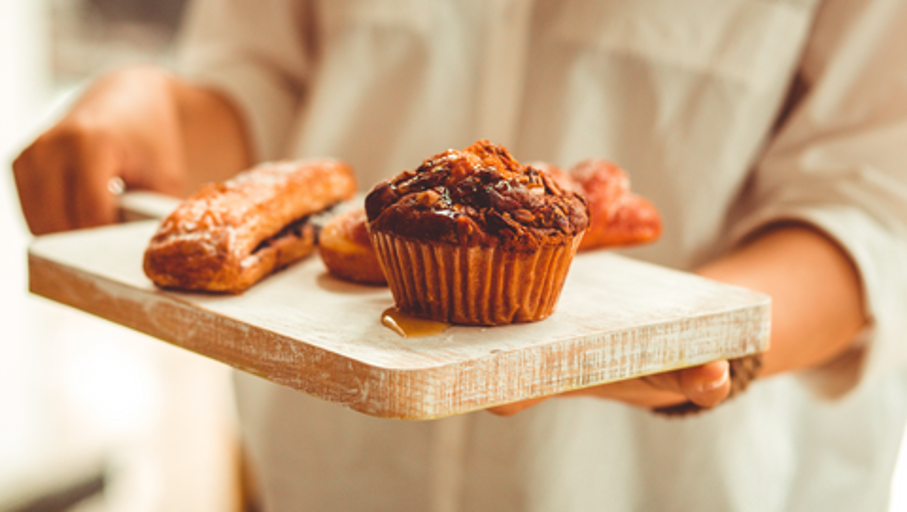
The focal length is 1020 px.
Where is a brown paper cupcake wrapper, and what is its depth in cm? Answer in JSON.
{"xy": [473, 280], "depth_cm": 36.1}
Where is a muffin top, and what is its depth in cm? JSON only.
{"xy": [477, 203], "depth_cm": 36.0}
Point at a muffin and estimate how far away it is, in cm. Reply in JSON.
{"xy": [475, 237], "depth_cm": 35.5}
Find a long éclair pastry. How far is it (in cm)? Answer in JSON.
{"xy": [246, 225], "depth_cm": 41.1}
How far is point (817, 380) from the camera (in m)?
0.559
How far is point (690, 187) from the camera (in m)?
0.566
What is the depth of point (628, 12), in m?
0.561
